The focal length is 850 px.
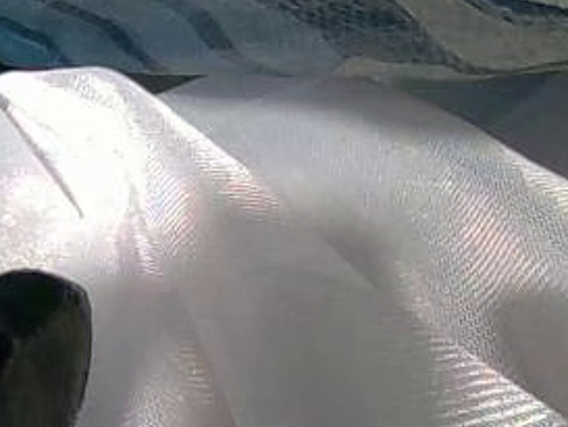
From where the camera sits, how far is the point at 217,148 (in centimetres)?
22.0

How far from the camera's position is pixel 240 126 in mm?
246

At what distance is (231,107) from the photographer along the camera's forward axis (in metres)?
0.255

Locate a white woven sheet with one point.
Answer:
(350,334)

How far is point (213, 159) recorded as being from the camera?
21.7 centimetres

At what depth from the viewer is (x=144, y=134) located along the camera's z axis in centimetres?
22.3

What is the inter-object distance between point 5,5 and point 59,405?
0.201 meters

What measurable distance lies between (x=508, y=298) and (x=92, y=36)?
16.5 centimetres

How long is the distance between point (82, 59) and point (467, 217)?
0.541ft

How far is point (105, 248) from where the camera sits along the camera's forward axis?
209mm

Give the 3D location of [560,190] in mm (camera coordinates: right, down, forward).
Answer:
(57, -5, 178)

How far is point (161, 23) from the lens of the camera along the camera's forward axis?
237 millimetres

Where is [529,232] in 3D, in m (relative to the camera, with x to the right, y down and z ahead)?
(0.050, 0.004, 0.175)

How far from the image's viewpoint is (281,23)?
20.0 centimetres

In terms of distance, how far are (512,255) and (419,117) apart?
5.3cm

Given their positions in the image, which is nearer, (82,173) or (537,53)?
(537,53)
